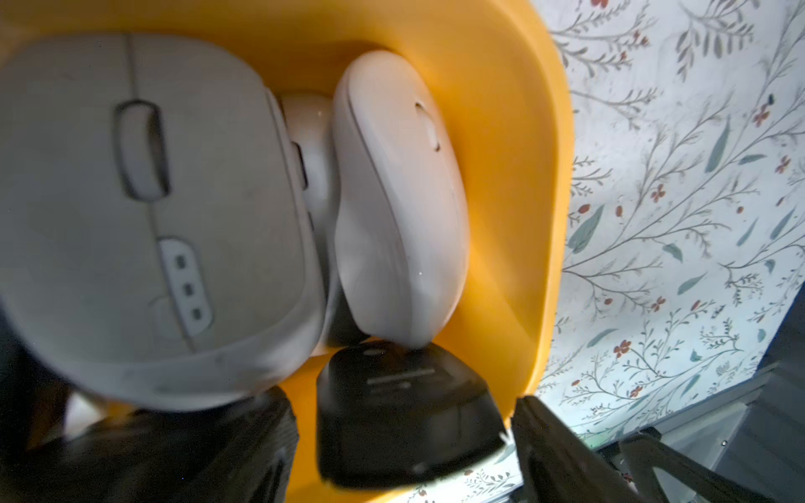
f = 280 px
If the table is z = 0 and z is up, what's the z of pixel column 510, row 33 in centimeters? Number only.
6.4
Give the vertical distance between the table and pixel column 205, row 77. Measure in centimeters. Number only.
5.0
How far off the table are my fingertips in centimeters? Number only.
6.7
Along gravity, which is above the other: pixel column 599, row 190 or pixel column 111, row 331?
pixel column 111, row 331
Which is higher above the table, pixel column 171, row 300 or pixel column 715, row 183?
pixel column 171, row 300
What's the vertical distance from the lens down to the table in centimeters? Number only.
13.1
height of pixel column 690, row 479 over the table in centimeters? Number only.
9.2
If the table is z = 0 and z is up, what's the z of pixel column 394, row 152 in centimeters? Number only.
5.5
